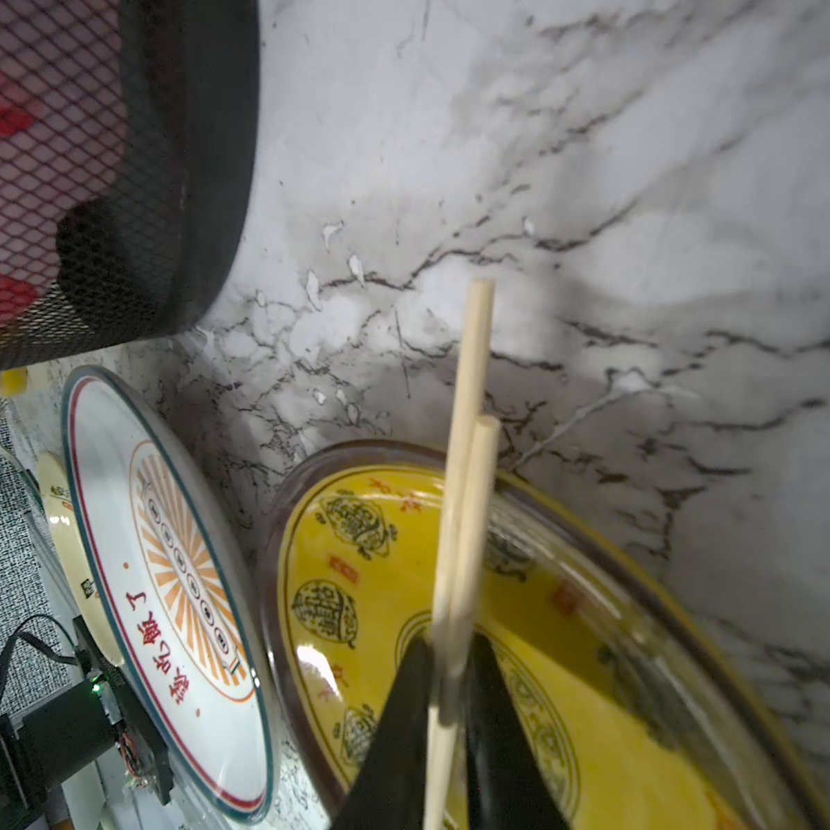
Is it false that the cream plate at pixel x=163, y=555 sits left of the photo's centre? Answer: no
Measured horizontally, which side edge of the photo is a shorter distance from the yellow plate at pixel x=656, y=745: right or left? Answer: right
